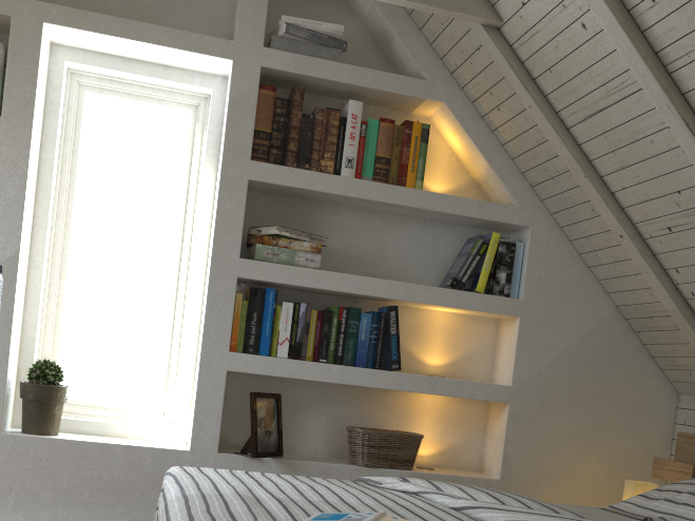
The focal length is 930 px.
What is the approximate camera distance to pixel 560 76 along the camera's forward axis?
2.83m

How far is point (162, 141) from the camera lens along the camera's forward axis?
3580mm

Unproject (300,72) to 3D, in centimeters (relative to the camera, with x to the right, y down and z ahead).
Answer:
(-16, -63, 333)

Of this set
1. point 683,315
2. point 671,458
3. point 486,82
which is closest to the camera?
point 683,315

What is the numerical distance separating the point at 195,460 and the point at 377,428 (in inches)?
27.2

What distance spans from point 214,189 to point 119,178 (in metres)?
0.37

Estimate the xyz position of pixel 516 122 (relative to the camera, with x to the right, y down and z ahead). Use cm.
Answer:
(58, -46, 325)

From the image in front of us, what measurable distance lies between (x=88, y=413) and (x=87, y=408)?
0.07ft

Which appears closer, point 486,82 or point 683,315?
point 683,315

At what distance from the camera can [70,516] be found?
304cm

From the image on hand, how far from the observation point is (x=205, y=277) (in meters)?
3.40

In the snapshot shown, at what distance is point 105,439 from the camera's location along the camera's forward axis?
10.5ft

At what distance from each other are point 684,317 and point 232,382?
5.23ft

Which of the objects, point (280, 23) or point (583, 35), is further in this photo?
point (280, 23)

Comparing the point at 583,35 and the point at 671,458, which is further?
the point at 671,458

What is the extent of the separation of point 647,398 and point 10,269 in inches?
91.4

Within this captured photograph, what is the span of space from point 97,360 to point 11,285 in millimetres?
498

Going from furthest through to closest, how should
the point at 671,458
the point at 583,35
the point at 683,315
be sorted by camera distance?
1. the point at 671,458
2. the point at 683,315
3. the point at 583,35

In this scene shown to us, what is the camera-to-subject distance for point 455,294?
11.1 ft

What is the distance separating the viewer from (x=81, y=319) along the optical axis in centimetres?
346

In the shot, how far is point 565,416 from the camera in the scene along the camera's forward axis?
3408 mm

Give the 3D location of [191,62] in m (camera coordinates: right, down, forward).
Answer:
(-0.53, -0.66, 3.38)

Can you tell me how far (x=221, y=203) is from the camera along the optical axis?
3235mm
